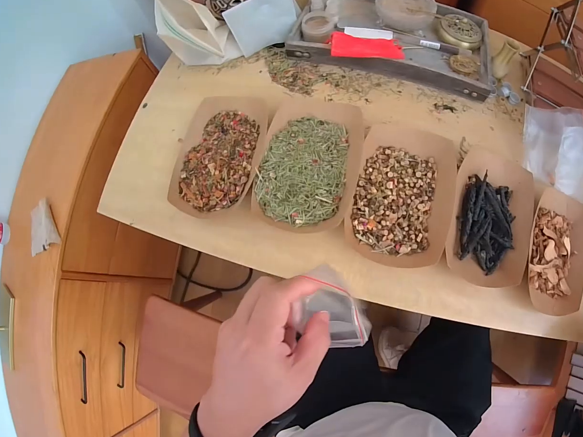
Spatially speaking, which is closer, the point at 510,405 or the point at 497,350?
the point at 510,405

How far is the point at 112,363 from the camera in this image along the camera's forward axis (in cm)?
74.9

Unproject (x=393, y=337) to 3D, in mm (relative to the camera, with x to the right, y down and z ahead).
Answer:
(341, 411, 906)

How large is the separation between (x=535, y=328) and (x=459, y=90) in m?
0.362

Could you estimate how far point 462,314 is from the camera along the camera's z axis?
0.997 feet

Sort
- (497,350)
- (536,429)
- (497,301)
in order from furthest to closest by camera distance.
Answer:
(497,350) > (536,429) > (497,301)

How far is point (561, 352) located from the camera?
0.582m

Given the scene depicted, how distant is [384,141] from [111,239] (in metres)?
0.751

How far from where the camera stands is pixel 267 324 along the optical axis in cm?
18.3

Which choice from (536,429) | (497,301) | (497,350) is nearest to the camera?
(497,301)

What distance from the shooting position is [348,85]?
1.286 ft

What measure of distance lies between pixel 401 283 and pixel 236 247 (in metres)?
0.212

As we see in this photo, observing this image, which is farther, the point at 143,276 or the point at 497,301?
the point at 143,276

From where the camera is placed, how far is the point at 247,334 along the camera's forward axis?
0.596 feet

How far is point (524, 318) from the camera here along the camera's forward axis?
284 mm

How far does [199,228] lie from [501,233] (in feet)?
1.316

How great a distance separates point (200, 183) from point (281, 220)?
120mm

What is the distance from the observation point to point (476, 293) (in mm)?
304

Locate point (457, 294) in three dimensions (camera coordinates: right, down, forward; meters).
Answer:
(0.200, 0.092, 0.310)

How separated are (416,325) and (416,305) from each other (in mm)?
741

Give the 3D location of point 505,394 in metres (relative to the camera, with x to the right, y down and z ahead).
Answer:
(0.496, 0.427, 0.471)

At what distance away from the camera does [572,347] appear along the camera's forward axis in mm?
563
